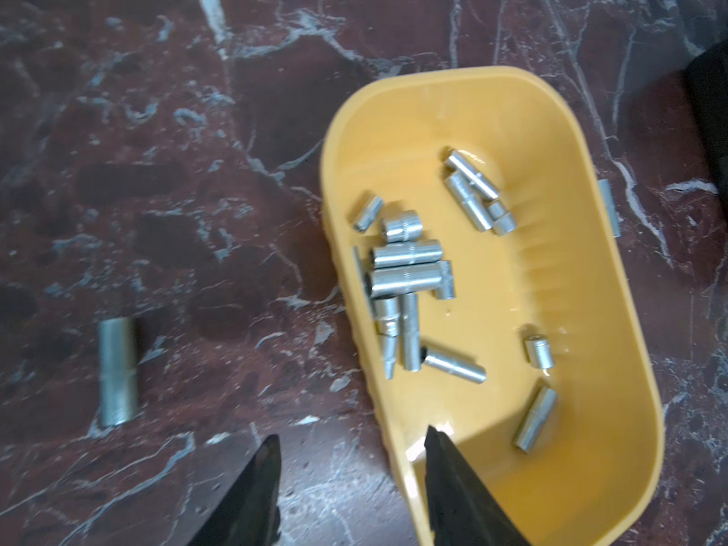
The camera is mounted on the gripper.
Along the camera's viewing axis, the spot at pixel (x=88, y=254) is 15.8 cm out.
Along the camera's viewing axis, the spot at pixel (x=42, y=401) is 14.6 cm out.
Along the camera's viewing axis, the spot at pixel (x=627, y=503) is 17.5 cm out.
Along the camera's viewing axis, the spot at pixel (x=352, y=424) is 19.3 cm out.
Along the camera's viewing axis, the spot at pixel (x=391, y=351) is 19.0 cm out.
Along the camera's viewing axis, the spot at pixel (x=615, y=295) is 18.8 cm out.
